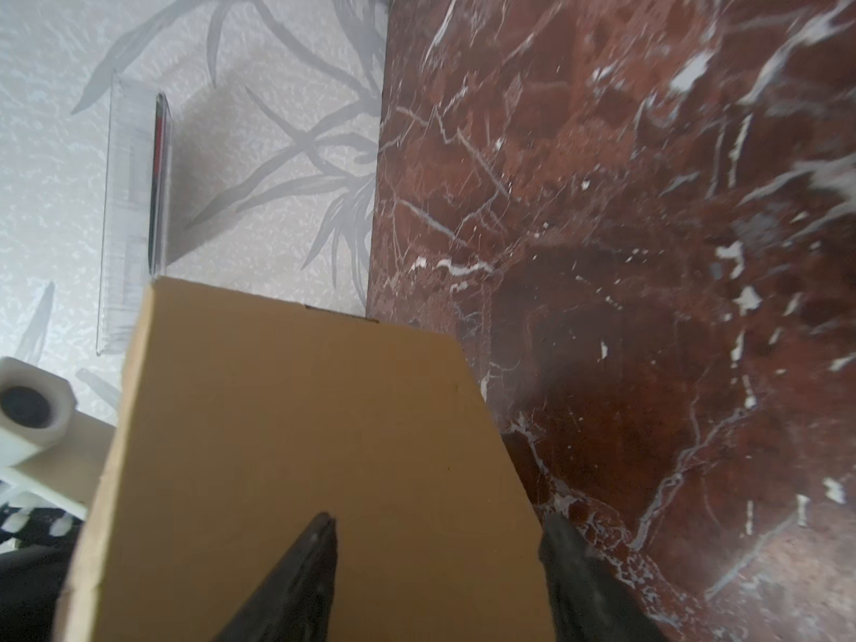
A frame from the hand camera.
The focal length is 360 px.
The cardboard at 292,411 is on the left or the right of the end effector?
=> left
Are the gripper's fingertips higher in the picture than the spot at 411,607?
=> yes
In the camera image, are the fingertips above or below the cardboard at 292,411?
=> below
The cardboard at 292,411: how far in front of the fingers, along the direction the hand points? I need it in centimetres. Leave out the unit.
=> 5.1
